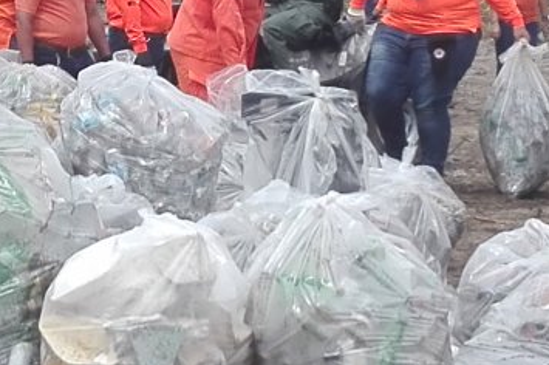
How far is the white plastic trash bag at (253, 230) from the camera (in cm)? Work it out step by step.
Endpoints: (302, 192), (238, 266)
Real size ≈ 28.5 cm
Size in pixels = √((302 − 238)² + (266 − 192)²) = 98 px
Focal length ≈ 1700 px
Distance from the camera = focal length × real size ÷ size in pixels = 1700 × 28.5 ÷ 98 = 494.4 cm
